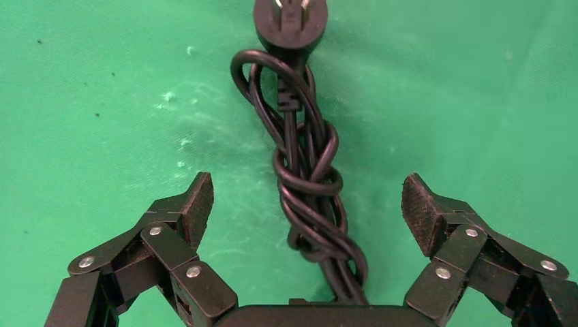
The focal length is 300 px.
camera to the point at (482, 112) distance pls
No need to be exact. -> Looking through the camera, the point at (482, 112) is about 19 centimetres away.
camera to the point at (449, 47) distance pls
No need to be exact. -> Looking through the camera, the point at (449, 47) is about 18 centimetres away.
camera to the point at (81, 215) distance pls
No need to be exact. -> Looking through the camera, the point at (81, 215) is about 21 centimetres away.
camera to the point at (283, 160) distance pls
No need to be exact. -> Looking through the camera, the point at (283, 160) is about 17 centimetres away.
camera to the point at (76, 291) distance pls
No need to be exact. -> Looking through the camera, the point at (76, 291) is about 8 centimetres away.
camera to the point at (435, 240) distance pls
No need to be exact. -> Looking through the camera, the point at (435, 240) is about 12 centimetres away.
